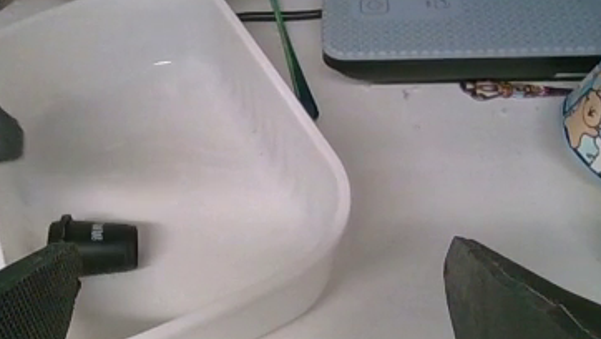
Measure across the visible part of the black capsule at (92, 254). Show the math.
Physical span ≈ 2.8 cm
Opposite edges: (90, 275), (96, 221)
Apparent span = √((96 − 90)² + (275 − 221)²) = 54 px
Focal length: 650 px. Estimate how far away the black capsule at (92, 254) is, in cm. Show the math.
Distance from the camera = focal length × physical span / apparent span = 650 × 2.8 / 54 = 33.7 cm
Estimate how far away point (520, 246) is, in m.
0.339
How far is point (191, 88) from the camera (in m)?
0.435
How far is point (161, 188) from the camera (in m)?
0.385
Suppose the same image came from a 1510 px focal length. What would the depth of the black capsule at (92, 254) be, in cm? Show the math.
Distance from the camera = focal length × physical span / apparent span = 1510 × 2.8 / 54 = 78.3 cm
